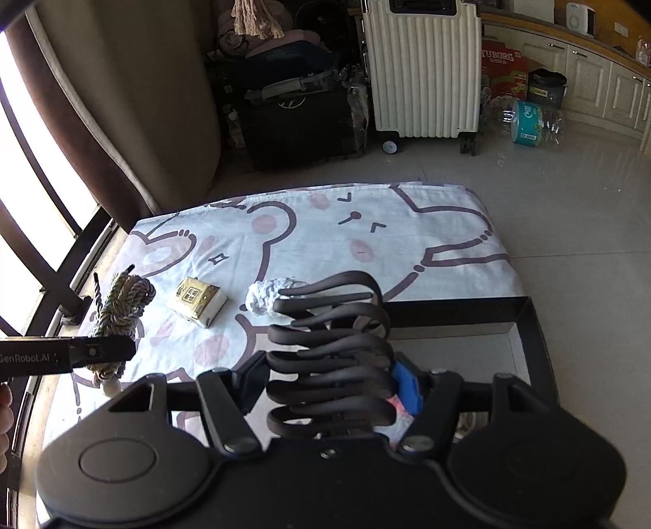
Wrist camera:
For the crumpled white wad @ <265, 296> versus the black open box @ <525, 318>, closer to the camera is the black open box.
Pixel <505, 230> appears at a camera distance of 64 centimeters.
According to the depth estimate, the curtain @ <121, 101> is 43 centimeters from the camera.
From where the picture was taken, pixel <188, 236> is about 51 centimeters away.
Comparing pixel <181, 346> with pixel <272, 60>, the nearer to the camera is pixel <181, 346>.
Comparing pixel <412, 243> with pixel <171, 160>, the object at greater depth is pixel <171, 160>.
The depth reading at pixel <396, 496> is 4 centimeters.
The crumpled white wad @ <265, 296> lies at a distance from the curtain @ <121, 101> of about 54 centimeters.
